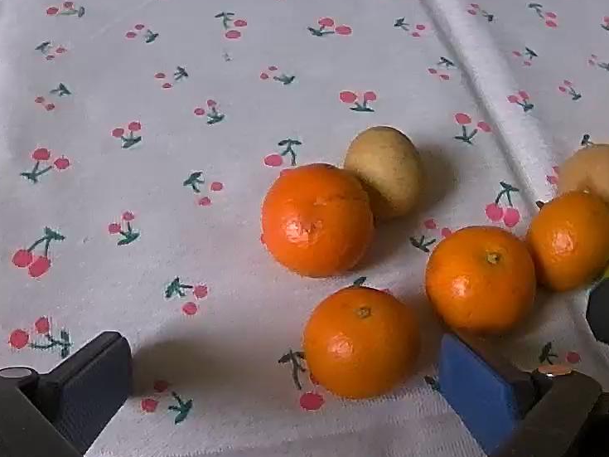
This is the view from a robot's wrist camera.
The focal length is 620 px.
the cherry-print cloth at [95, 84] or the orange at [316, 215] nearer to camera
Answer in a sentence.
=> Between the cherry-print cloth at [95, 84] and the orange at [316, 215], the one more in the foreground is the orange.
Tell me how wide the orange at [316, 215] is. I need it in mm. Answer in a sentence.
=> The estimated width of the orange at [316, 215] is 31 mm.
